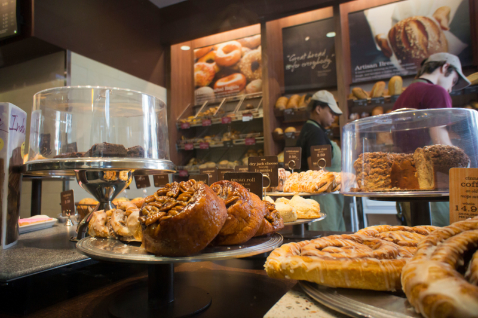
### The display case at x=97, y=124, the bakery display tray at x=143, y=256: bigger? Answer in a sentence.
Of the display case at x=97, y=124 and the bakery display tray at x=143, y=256, the bigger one in real life is the display case.

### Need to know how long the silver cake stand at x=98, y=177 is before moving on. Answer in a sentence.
The length of the silver cake stand at x=98, y=177 is about 33 centimeters.

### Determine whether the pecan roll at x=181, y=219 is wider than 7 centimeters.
yes

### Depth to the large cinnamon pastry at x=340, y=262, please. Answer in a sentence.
The range from the camera to the large cinnamon pastry at x=340, y=262 is 42 centimeters.

